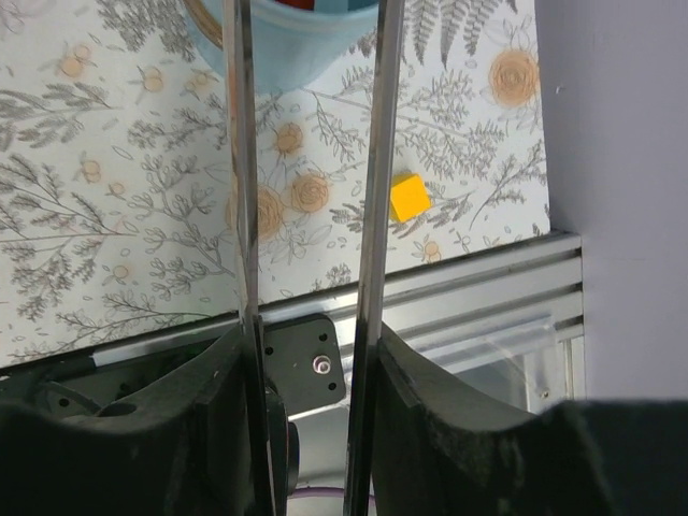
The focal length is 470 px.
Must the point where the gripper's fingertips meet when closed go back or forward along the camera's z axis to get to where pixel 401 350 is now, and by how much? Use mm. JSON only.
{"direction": "back", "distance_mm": 42}

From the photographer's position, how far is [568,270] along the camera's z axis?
15.68 inches

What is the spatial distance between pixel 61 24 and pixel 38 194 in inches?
4.04

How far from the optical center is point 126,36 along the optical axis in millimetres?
275

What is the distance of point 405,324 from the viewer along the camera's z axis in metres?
0.365

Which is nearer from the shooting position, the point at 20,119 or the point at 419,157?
the point at 20,119

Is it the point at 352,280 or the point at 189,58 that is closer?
the point at 189,58

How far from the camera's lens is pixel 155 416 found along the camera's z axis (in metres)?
0.065

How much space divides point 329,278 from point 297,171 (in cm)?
8.1

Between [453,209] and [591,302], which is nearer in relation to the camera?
[453,209]

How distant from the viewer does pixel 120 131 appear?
284mm

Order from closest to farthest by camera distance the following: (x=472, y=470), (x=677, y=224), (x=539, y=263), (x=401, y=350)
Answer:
(x=472, y=470) → (x=401, y=350) → (x=677, y=224) → (x=539, y=263)

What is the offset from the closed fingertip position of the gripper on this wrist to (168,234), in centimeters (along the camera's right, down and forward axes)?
(-10.7, -3.6, 15.5)

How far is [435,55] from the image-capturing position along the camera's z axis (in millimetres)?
332

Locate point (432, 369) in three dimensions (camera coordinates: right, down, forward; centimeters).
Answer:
(1.8, 2.3, 9.7)

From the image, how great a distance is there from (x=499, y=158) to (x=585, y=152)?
0.226 feet

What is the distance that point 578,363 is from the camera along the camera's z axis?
42.1 centimetres

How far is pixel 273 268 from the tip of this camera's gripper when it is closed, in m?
0.184

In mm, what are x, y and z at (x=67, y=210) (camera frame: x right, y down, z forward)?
(-176, -31, 283)

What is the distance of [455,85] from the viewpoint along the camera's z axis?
341mm

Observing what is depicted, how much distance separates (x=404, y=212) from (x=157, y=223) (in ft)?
0.545

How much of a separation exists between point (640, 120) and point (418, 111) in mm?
146

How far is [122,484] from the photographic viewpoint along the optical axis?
0.149 ft

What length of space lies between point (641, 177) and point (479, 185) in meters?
0.106

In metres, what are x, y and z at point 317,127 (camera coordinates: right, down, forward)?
(-0.019, -0.089, 0.319)

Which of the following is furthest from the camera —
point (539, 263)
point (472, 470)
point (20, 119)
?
point (539, 263)

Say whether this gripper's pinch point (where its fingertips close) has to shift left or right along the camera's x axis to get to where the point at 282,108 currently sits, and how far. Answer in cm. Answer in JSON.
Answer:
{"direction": "left", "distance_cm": 3.1}
